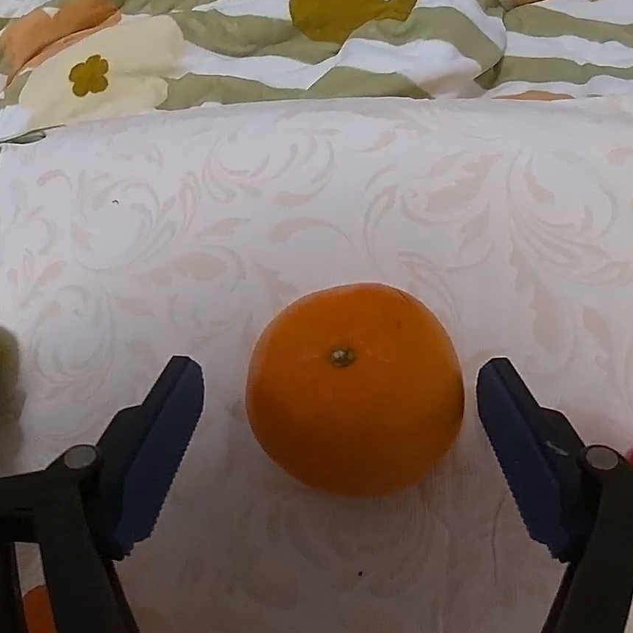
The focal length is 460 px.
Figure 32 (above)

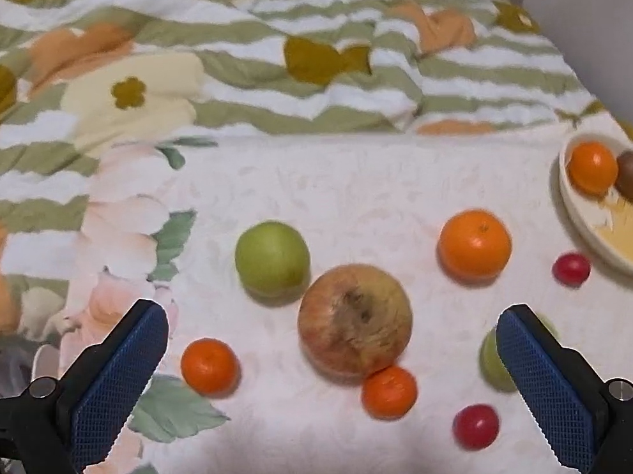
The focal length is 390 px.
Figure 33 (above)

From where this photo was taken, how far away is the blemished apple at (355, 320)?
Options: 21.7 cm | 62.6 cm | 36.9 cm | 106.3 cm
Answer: 21.7 cm
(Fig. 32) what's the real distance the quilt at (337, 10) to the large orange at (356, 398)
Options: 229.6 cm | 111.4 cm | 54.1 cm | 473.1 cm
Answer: 54.1 cm
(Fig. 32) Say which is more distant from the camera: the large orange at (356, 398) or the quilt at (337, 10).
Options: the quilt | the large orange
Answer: the quilt
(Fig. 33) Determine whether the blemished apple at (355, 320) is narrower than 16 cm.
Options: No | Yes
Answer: Yes
